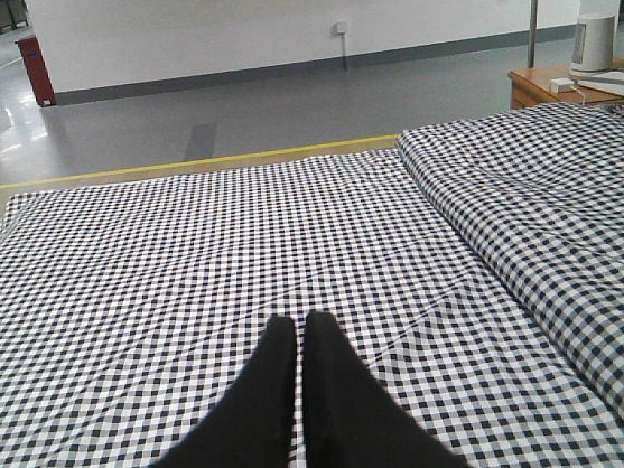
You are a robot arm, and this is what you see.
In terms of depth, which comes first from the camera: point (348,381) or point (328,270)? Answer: point (348,381)
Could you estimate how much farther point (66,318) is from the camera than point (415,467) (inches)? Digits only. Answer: 34.8
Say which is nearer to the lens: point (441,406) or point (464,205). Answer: point (441,406)
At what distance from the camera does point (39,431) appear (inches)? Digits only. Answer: 28.5
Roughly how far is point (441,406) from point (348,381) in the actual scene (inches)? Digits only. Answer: 25.4
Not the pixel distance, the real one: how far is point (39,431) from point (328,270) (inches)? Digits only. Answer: 19.7
